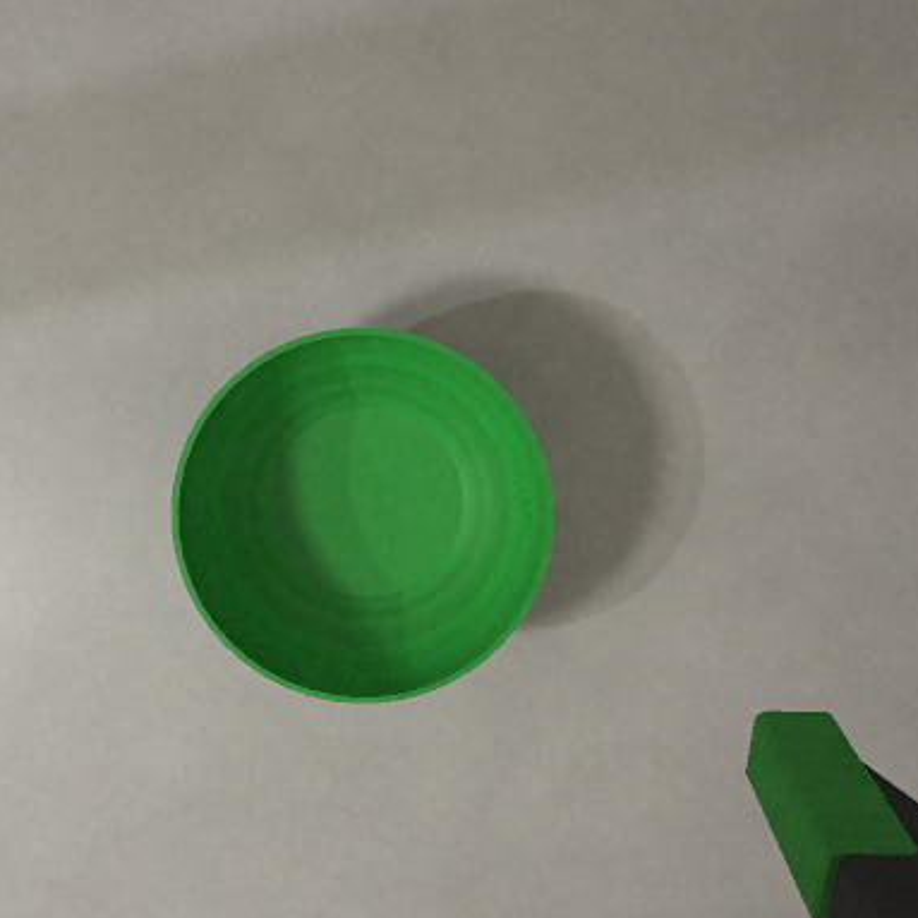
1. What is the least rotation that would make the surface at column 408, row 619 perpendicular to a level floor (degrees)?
about 47°
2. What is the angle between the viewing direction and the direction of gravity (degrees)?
about 7°
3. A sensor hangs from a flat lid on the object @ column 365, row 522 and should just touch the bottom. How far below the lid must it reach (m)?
about 0.035 metres
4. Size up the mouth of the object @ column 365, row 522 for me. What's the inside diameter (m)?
about 0.097 metres
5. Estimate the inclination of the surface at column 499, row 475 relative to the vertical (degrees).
about 41°
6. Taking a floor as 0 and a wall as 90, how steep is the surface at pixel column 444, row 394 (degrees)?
about 49°
